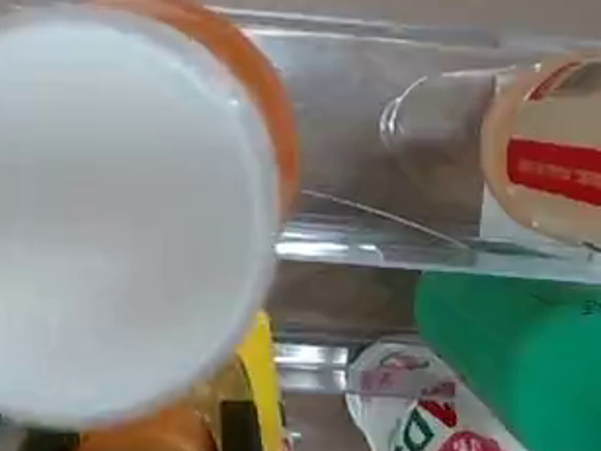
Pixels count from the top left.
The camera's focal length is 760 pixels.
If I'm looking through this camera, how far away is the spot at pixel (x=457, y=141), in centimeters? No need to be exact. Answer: approximately 27cm
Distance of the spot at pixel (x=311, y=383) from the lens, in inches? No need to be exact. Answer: approximately 17in
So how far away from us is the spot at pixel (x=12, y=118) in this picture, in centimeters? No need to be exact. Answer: approximately 6cm
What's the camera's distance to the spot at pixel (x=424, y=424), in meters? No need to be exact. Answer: approximately 0.37m
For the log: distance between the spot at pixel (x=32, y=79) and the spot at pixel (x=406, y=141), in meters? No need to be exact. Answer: approximately 0.22m
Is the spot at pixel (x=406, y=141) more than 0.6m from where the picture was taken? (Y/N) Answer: N
